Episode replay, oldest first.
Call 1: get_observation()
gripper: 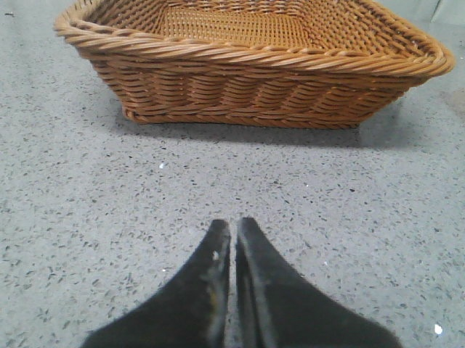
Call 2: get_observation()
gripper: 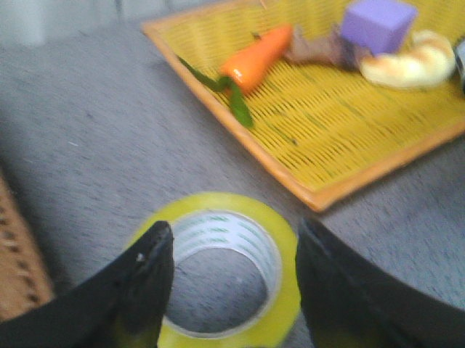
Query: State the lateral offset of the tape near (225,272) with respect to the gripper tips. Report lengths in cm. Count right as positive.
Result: -0.4
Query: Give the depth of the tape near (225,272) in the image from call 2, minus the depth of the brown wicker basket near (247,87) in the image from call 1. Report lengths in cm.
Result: 4.3
